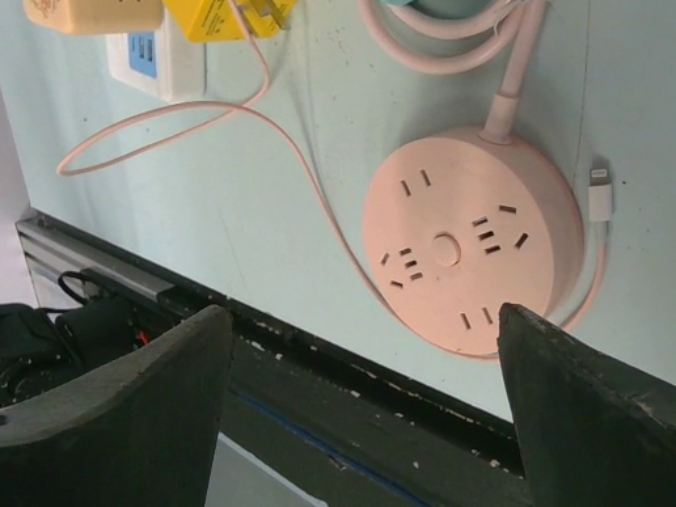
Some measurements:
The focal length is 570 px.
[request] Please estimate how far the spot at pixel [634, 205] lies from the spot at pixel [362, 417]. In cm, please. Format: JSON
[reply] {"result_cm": 22.8}
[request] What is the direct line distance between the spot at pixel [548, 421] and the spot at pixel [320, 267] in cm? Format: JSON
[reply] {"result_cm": 25.7}
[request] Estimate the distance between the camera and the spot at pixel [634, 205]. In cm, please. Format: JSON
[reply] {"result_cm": 21.2}
